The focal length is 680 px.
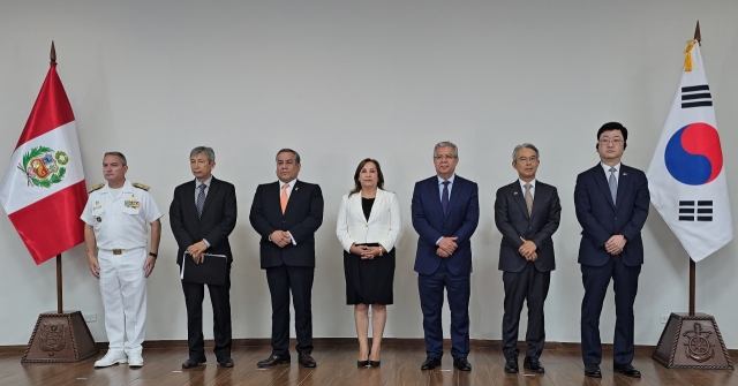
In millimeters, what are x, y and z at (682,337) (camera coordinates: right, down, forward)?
(2398, 1104, 5211)

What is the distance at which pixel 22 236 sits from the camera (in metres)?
5.72

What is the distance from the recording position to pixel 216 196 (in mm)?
5250

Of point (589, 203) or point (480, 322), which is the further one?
point (480, 322)

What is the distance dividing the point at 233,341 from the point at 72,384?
1.65 meters

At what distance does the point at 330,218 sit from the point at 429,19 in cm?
201

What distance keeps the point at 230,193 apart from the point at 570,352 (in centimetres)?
315

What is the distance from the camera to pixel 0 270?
6094 mm

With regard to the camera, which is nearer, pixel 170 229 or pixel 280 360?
pixel 280 360

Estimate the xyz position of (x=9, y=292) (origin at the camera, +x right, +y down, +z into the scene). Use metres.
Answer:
(-3.21, 0.89, 6.08)

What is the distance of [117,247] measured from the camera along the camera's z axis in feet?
17.5

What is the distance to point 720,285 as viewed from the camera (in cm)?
572

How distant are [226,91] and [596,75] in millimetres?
3312

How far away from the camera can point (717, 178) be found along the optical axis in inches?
209

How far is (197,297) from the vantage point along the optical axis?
5.23 metres

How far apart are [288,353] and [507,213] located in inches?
78.7

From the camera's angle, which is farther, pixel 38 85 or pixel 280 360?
pixel 38 85

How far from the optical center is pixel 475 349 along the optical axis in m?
5.88

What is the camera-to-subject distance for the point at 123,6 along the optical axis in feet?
20.5

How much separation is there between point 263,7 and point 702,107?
385cm

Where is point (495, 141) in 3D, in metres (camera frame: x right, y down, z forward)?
(1.12, -0.46, 6.05)
